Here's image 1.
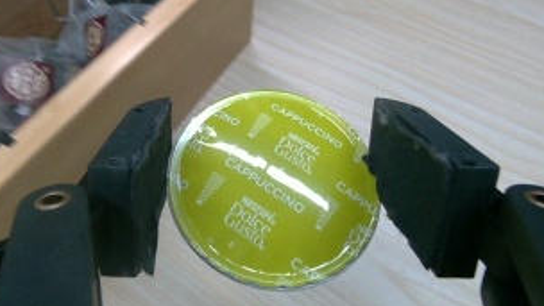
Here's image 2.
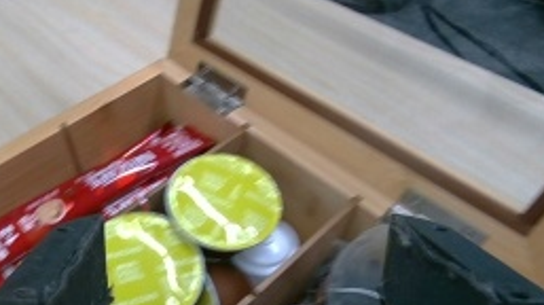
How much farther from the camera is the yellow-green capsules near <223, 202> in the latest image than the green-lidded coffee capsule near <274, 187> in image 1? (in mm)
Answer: 128 mm
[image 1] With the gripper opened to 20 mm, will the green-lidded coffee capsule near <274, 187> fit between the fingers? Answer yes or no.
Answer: no
